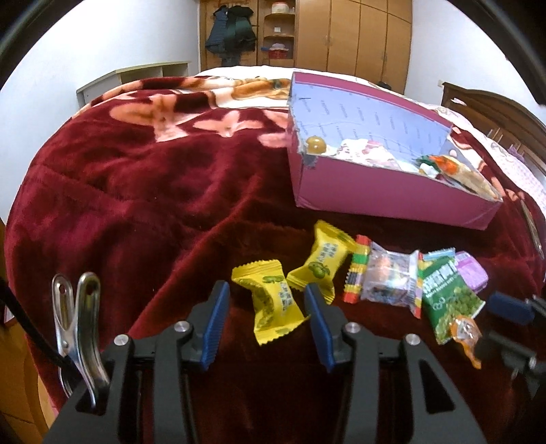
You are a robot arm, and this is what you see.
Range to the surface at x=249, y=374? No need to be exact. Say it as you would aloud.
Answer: nine centimetres
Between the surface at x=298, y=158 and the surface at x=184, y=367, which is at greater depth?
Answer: the surface at x=298, y=158
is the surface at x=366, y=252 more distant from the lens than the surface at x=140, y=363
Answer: yep
